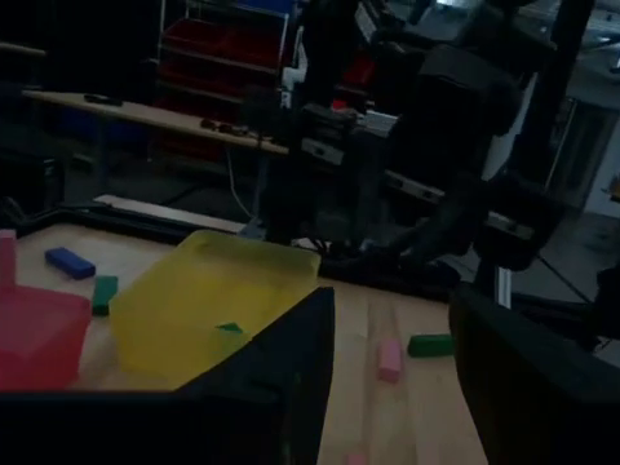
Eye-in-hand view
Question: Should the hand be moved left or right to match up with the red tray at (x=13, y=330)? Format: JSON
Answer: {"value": "left"}

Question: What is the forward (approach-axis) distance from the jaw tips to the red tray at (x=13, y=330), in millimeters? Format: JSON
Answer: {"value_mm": 229}

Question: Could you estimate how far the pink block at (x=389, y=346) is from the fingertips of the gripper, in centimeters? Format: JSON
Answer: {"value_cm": 44.4}

